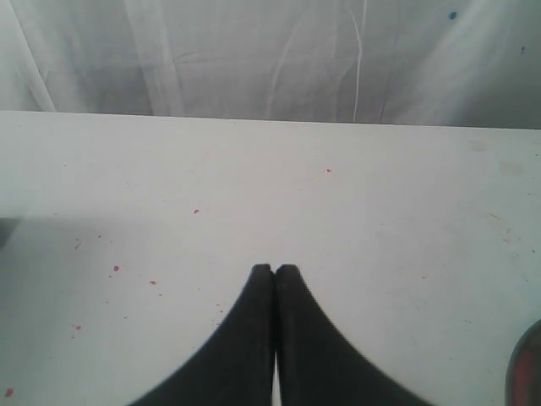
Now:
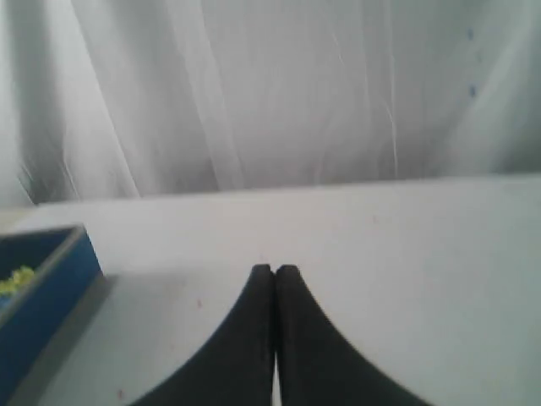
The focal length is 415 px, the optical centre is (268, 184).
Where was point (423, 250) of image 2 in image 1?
[381, 210]
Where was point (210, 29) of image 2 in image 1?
out of view
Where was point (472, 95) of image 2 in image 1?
[451, 19]
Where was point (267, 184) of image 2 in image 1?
[210, 105]
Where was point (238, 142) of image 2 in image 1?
[176, 51]
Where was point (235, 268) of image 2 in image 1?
[165, 220]
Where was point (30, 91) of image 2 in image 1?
out of view
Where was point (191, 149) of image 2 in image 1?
[116, 54]
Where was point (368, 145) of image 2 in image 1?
[330, 69]
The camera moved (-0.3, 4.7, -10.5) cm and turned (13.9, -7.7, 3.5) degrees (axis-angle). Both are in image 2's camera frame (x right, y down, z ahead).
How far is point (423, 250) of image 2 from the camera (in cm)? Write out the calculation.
Match in image 1: (381, 210)
Lens distortion: small
Without the rotation = (381, 210) rotated by (-13.9, 7.7, -3.5) degrees = (455, 309)
Parallax in y = 309 - 250 = 59 px
Pixels from centre = 309 - 184 = 125 px
Depth = (focal length * move down - pixels from centre * move ahead) / parallax = (415 * 4.7 - 125 * (-10.5)) / 59 = (1950.5 - (-1312.5)) / 59 = 3263 / 59 = 55.3 cm
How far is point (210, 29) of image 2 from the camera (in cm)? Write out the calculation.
Match in image 1: out of view, so can't triangulate
Estimated depth: about 75.4 cm
